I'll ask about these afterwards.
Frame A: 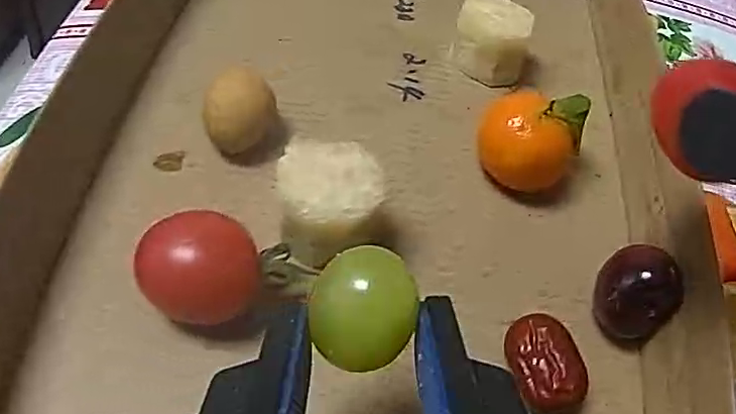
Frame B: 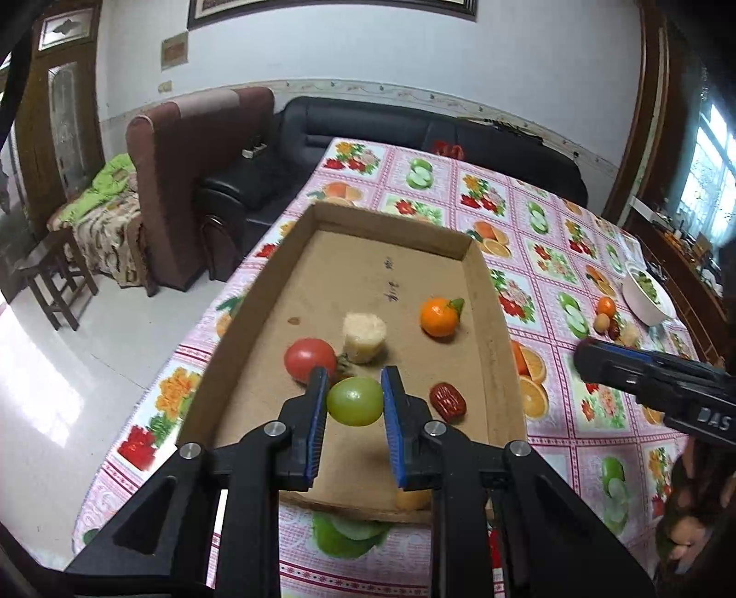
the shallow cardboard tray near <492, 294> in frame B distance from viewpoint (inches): 10
